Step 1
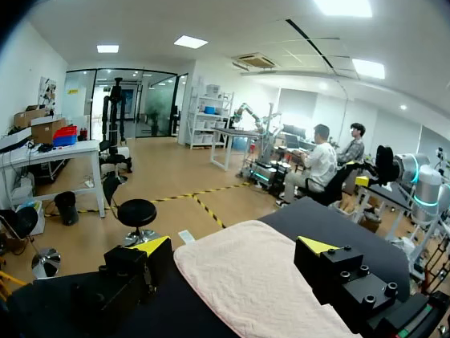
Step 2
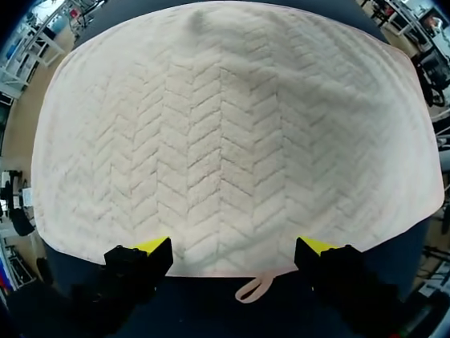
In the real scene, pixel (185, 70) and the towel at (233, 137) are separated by 0.08 m, point to point.
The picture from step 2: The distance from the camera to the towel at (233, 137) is 0.13 m.
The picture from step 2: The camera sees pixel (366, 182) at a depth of 0.13 m.
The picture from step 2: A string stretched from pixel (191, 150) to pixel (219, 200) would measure 0.04 m.
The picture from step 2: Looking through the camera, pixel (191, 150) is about 0.13 m away.
